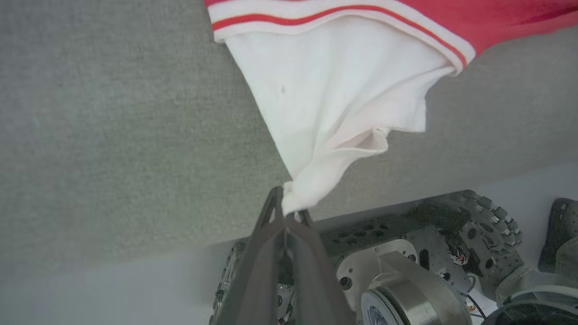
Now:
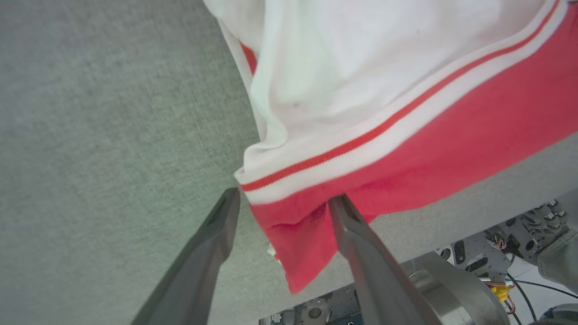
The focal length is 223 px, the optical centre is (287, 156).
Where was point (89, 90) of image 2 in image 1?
out of view
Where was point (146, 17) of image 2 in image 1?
out of view
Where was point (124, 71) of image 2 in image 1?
out of view
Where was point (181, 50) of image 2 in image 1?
out of view
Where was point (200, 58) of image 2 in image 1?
out of view
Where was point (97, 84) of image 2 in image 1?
out of view
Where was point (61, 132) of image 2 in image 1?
out of view
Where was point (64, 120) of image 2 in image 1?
out of view
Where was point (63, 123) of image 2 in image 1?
out of view
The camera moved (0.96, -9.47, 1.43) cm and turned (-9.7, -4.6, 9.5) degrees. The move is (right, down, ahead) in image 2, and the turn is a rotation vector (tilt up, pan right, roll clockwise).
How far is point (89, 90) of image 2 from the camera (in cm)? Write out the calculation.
Match in image 1: out of view, so can't triangulate
Depth: about 8.5 cm
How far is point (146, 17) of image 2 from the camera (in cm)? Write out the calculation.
Match in image 1: out of view, so can't triangulate
Depth: about 8.0 cm
